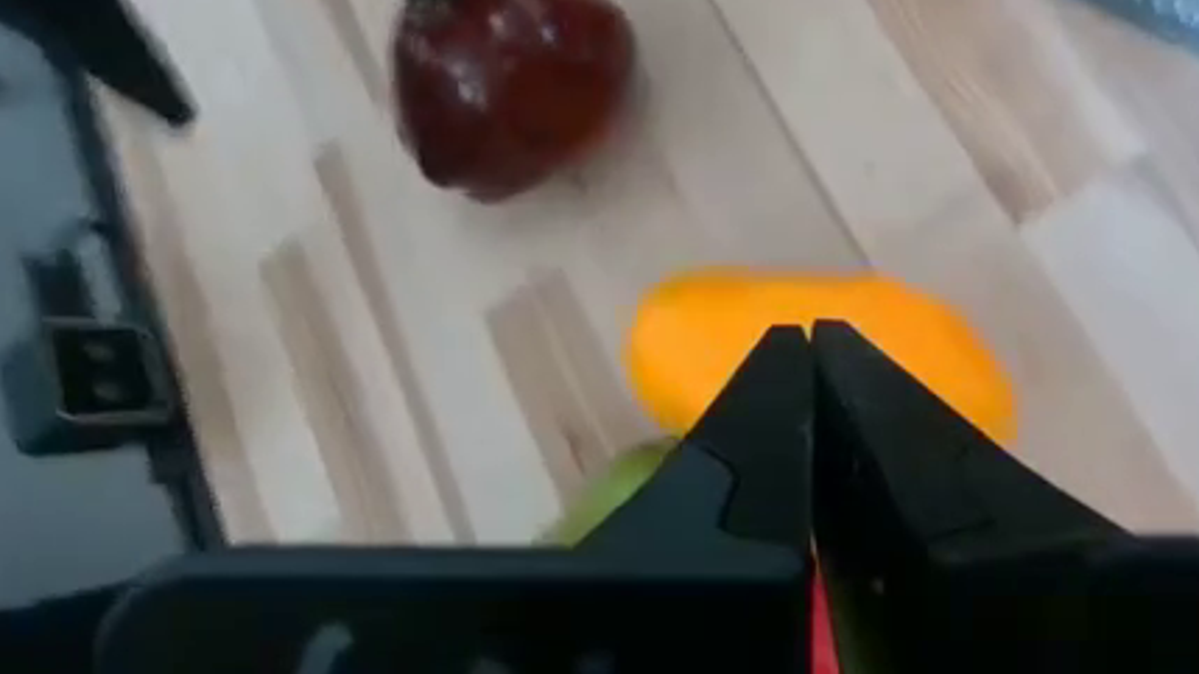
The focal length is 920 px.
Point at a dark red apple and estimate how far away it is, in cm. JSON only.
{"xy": [515, 46], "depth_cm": 27.3}
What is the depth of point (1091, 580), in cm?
4.0
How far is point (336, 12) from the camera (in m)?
0.39
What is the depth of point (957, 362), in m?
0.23
